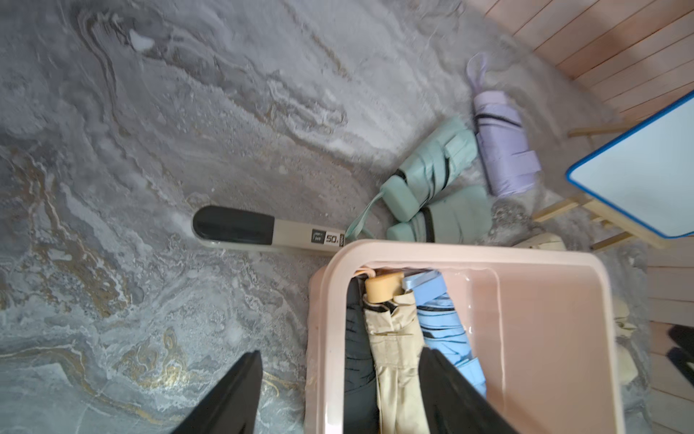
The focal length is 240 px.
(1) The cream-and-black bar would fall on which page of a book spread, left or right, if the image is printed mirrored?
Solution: right
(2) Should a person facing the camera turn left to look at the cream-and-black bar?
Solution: no
